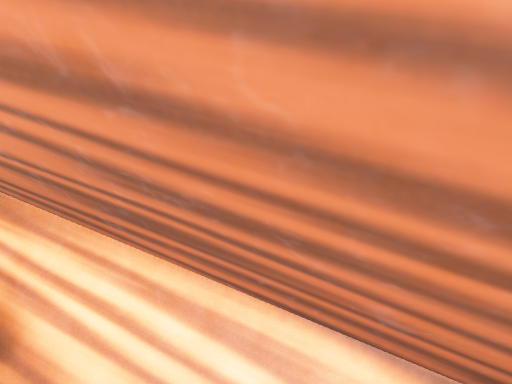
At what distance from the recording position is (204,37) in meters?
0.135

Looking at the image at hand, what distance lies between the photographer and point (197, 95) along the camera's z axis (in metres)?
0.164

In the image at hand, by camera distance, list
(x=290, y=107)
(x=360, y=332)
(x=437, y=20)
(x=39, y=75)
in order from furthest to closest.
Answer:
(x=360, y=332)
(x=39, y=75)
(x=290, y=107)
(x=437, y=20)

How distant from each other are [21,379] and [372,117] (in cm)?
49.1

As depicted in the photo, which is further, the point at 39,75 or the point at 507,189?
the point at 39,75

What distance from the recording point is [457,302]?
21.8cm

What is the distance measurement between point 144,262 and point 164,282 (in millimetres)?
44

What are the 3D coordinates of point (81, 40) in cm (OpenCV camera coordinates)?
(-8.4, -7.3, 16.8)

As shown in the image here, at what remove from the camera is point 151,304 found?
17.42 inches

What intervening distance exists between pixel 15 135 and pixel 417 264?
13.65 inches

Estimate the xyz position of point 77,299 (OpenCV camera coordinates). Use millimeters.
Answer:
(-234, 141, 459)

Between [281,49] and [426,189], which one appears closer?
[281,49]

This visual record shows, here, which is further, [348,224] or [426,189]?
[348,224]

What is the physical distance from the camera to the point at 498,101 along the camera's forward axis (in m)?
0.106

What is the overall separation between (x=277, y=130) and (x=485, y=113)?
0.262ft

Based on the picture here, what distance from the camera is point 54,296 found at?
46.6cm

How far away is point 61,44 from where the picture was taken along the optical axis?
17.8cm

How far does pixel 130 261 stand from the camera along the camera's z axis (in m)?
0.481

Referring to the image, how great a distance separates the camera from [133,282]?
0.463 m

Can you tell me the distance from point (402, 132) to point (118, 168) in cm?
22.0

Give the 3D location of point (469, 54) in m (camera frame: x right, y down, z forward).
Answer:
(0.060, -0.039, 0.099)

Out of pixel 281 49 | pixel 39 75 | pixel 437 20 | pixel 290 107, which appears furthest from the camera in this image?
pixel 39 75

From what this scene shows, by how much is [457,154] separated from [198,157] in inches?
5.36
